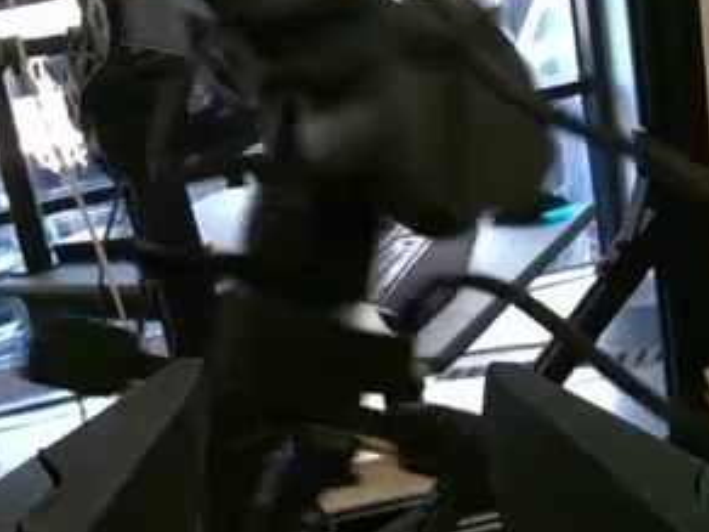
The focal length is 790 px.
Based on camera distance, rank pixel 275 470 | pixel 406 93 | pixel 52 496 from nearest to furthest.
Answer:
pixel 52 496 < pixel 406 93 < pixel 275 470

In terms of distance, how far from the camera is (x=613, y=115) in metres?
3.50

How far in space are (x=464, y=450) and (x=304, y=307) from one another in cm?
8.9

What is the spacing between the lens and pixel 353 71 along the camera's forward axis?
0.987 ft

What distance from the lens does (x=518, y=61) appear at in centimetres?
27.5

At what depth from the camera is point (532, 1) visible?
3.41m

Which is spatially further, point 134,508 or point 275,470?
point 275,470

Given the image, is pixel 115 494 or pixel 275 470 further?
pixel 275 470

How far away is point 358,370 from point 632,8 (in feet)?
1.17

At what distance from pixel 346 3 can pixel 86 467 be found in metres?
0.28

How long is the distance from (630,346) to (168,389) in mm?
580

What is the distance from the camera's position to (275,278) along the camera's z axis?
12.23 inches

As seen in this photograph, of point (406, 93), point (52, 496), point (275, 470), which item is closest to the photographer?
point (52, 496)

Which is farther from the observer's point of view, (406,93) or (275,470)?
(275,470)

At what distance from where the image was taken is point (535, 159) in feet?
0.90

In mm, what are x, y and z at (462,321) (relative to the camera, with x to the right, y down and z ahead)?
(121, 64, 927)

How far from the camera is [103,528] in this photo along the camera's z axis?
0.06 metres

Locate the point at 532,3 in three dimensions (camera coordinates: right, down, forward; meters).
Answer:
(0.744, -1.113, 3.415)

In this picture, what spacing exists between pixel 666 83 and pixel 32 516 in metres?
0.55

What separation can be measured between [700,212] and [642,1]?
0.496ft

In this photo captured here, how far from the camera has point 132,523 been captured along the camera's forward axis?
0.223 feet

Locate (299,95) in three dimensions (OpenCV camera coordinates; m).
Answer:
(-0.022, -0.066, 0.305)

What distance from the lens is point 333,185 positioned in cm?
30.5
